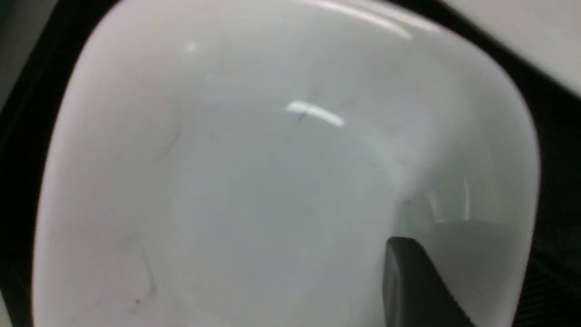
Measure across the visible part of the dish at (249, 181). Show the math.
Physical size ≈ 14.6 cm
Opposite edges: (46, 163), (539, 163)
Size in the image = 539 - 46 = 493 px
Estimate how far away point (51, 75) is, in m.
0.13
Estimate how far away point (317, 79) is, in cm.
13.0
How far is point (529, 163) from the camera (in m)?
0.11
